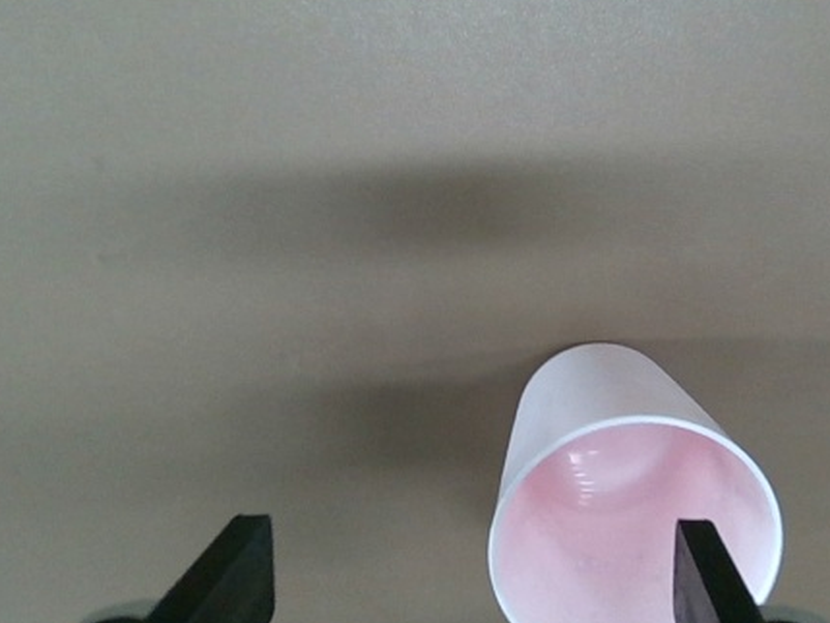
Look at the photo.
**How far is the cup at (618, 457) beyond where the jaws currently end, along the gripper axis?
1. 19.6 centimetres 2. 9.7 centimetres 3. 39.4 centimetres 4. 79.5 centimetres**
2

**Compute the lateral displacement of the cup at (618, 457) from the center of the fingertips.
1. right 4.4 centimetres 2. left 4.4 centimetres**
1

